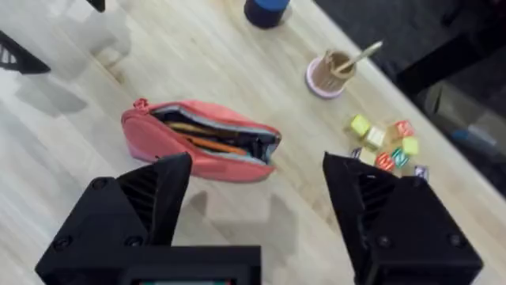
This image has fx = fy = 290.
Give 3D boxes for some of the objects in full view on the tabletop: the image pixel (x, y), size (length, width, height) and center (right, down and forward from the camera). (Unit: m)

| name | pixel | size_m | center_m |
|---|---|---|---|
| pink pencil case | [222, 143] | [0.211, 0.099, 0.095] | [-0.075, -0.003, 0.425] |

